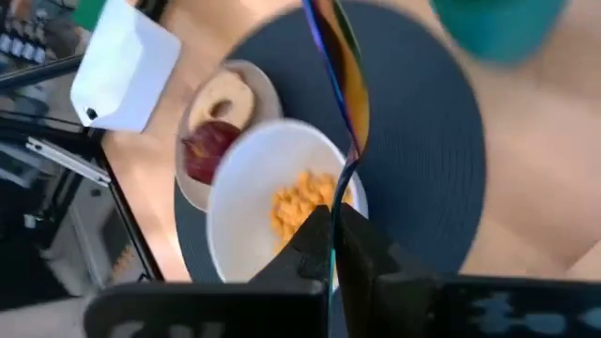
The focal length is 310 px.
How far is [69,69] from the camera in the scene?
532 millimetres

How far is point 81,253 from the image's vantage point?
262.5 cm

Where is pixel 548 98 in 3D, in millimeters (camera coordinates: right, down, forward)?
(171, -47, 208)

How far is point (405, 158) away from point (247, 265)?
0.541ft

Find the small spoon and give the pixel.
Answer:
(343, 84)

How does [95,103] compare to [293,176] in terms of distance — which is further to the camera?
[95,103]

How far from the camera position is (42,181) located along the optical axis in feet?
2.20

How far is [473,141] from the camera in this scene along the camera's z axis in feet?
0.74

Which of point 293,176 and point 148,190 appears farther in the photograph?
point 148,190

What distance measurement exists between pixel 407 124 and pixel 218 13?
1.154ft

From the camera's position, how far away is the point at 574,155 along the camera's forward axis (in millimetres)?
195

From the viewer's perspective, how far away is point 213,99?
39.5 cm

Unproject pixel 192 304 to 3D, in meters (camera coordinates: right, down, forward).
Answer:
(-0.012, 0.015, 0.034)

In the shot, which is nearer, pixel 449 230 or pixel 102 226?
pixel 449 230

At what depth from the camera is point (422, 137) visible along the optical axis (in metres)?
0.25

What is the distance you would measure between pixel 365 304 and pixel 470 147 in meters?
0.20

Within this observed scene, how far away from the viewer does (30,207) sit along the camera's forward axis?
2.183 feet

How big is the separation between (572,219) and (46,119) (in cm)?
76.3
